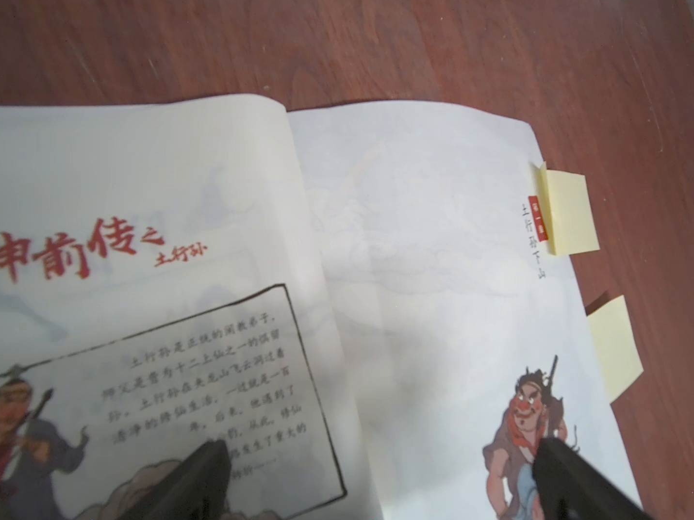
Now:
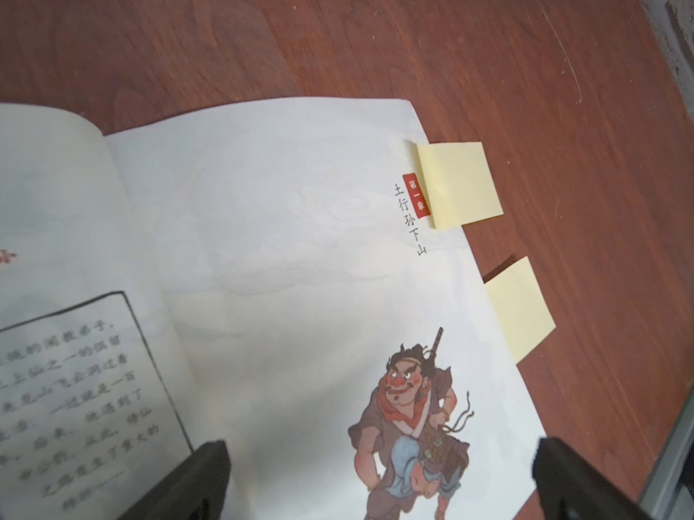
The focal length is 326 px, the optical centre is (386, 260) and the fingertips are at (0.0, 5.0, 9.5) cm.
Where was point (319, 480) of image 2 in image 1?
[452, 499]
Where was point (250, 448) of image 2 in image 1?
[391, 454]
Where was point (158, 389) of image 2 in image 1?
[308, 388]
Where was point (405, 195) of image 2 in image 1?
[530, 216]
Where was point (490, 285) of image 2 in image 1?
[591, 319]
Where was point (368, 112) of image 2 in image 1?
[499, 129]
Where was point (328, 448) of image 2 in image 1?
[462, 466]
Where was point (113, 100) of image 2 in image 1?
[291, 79]
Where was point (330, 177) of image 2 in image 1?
[471, 187]
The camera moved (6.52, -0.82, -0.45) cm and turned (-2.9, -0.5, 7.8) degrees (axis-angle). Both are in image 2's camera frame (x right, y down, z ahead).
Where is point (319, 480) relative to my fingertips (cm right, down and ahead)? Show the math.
Same point in image 1: (452, 499)
Lens distortion: small
With the camera's turn undone = (452, 499) rotated by (2.9, 0.5, -7.8) degrees = (482, 464)
Shift in x = 482 − 319 = 163 px
Pixels from centre = 482 − 386 = 96 px
Depth = (focal length × move right − pixels from centre × move ahead) ÷ shift = (326 × 6.52 − 96 × (-0.45)) ÷ 163 = (2125.52 − (-43.2)) ÷ 163 = 2168.72 ÷ 163 = 13.3 cm
Right of the camera ≈ -2.7 cm
Down from the camera ≈ 8.4 cm
From the fingertips = (right, down, depth) − fingertips = (-2.7, 8.4, 13.3) − (0.0, 5.0, 9.5) = (-2.7, 3.4, 3.8) cm
Is that point where the fingertips would close? no
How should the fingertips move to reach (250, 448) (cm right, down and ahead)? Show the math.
Same point in image 1: (391, 454)
Lens distortion: small
With the camera's turn undone = (391, 454) rotated by (2.9, 0.5, -7.8) degrees = (418, 430)
Shift in x = 418 − 250 = 168 px
Pixels from centre = 418 − 386 = 32 px
Depth = (focal length × move right − pixels from centre × move ahead) ÷ shift = (326 × 6.52 − 32 × (-0.45)) ÷ 168 = (2125.52 − (-14.4)) ÷ 168 = 2139.92 ÷ 168 = 12.7 cm
Right of the camera ≈ -5.3 cm
Down from the camera ≈ 6.9 cm
From the fingertips = (right, down, depth) − fingertips = (-5.3, 6.9, 12.7) − (0.0, 5.0, 9.5) = (-5.3, 1.9, 3.2) cm
Is that point where the fingertips would close? no
